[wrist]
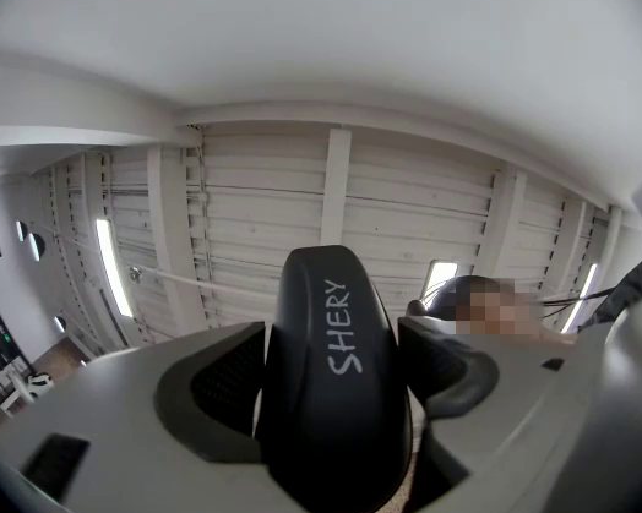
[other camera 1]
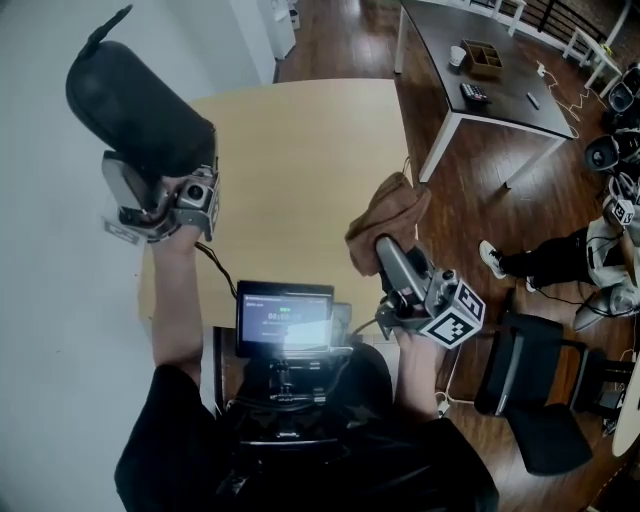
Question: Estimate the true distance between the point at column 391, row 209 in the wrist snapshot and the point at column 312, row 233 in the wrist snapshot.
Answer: approx. 0.73 meters

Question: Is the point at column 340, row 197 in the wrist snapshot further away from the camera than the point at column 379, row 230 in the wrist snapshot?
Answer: no

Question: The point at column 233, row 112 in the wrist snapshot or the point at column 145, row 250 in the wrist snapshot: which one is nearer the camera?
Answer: the point at column 233, row 112 in the wrist snapshot

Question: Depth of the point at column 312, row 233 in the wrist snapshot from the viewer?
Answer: approx. 1.66 meters

